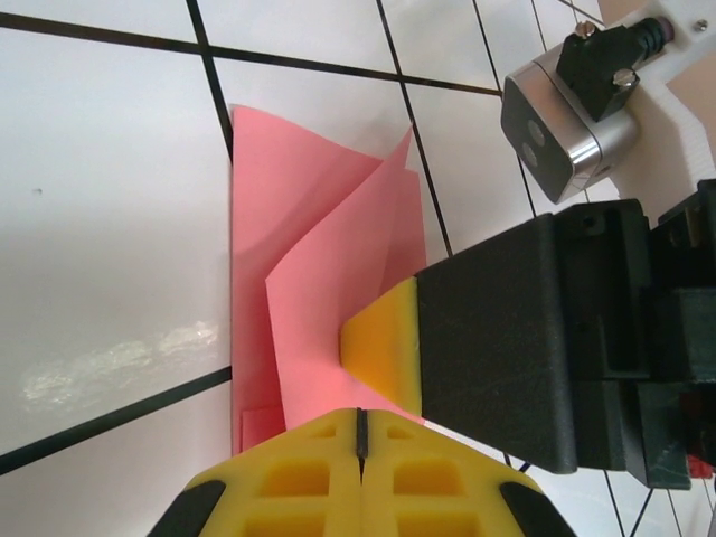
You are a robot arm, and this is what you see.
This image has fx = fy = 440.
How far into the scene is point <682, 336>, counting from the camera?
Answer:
Looks like 8.3 cm.
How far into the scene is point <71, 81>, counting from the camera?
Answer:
Looks like 11.3 cm.
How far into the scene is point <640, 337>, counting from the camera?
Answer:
Looks like 9.7 cm.
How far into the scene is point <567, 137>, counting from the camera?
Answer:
Looks like 14.0 cm.
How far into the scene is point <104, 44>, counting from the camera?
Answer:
Looks like 12.1 cm.
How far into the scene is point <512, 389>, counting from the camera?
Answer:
Looks like 9.9 cm.
